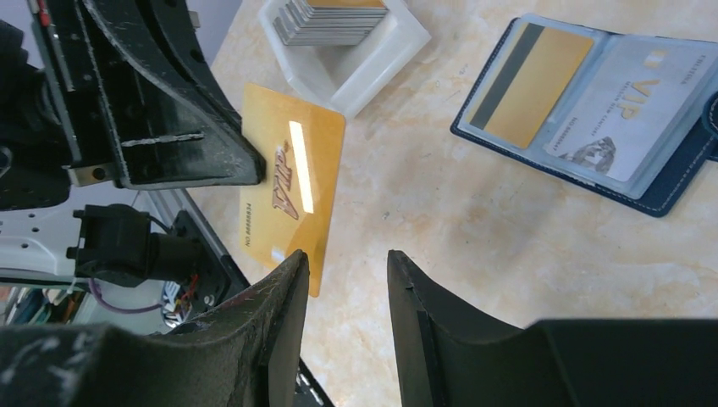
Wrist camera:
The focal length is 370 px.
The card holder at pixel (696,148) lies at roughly 7.8 inches from the camera.
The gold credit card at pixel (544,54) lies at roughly 10.3 inches from the camera.
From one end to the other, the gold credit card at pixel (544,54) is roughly 3.4 inches.
